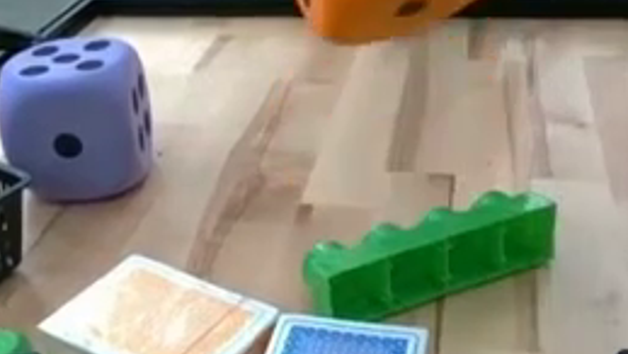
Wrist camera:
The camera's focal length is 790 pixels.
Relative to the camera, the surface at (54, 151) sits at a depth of 45 cm.
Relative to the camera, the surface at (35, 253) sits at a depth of 43 cm.
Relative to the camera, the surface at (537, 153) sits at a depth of 50 cm.
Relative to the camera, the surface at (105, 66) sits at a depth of 45 cm.
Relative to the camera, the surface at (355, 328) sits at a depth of 34 cm.
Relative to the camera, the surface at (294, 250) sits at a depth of 42 cm.
